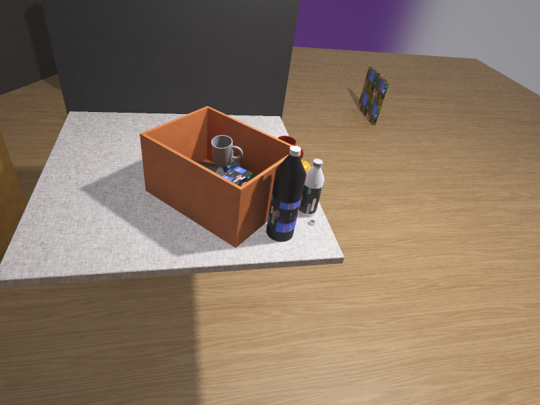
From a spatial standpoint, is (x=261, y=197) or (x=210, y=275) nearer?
(x=261, y=197)

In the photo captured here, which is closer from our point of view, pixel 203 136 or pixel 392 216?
pixel 203 136

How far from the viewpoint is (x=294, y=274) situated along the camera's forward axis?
85.08 inches

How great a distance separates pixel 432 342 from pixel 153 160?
163.4 centimetres

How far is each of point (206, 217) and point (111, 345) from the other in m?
0.972

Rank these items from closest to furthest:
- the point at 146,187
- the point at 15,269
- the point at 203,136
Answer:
the point at 15,269
the point at 146,187
the point at 203,136

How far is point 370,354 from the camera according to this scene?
5.989ft

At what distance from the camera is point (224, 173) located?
1298mm

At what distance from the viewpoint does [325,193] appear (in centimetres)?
280.8

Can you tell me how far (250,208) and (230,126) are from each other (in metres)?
0.374

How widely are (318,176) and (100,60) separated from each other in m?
1.038

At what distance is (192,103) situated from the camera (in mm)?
1730

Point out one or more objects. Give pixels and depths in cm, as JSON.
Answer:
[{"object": "mug", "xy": [225, 153], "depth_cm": 124.2}, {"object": "bottle", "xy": [312, 190], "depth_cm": 121.3}]

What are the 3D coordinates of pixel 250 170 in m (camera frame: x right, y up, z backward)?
(-0.072, 0.116, -1.367)

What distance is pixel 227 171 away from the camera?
1309 millimetres

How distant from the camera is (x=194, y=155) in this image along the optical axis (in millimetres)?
1406

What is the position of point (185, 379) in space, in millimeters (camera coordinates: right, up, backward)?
(-365, -761, -1629)

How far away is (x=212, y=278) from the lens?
2068 mm
